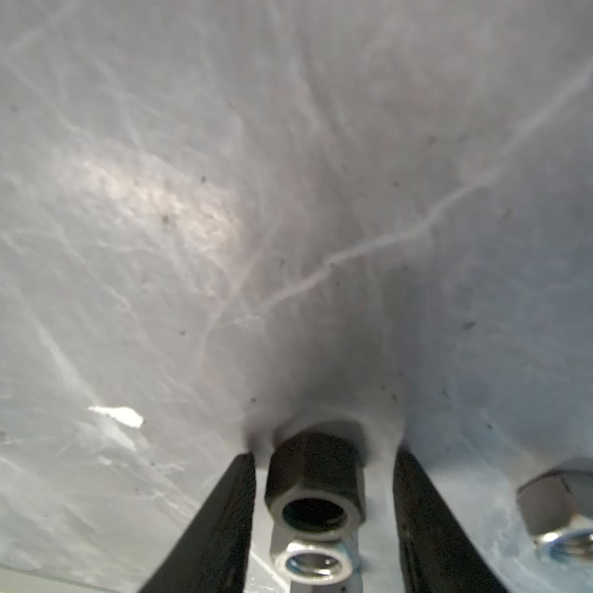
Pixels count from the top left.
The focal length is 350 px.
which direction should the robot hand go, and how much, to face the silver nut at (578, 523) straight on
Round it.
6 cm right, 0 cm down
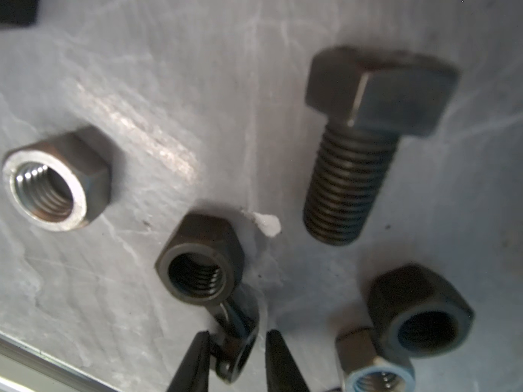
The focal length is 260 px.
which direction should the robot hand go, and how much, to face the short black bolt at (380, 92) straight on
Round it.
2 cm right, 8 cm up
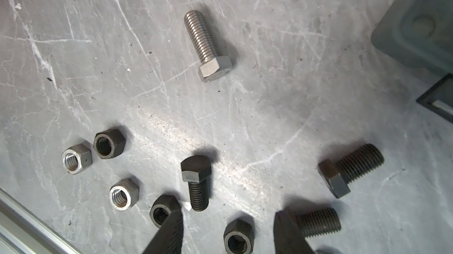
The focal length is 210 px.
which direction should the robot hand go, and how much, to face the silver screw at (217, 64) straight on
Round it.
1 cm left, 4 cm up
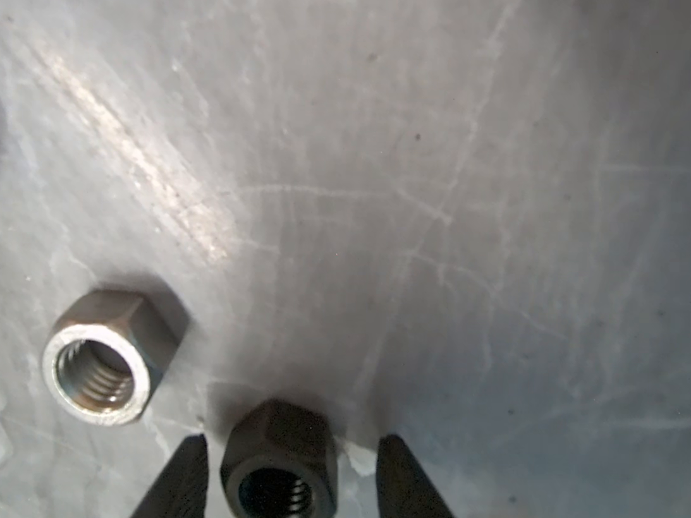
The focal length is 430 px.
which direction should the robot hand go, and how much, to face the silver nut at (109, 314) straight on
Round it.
4 cm left, 3 cm up
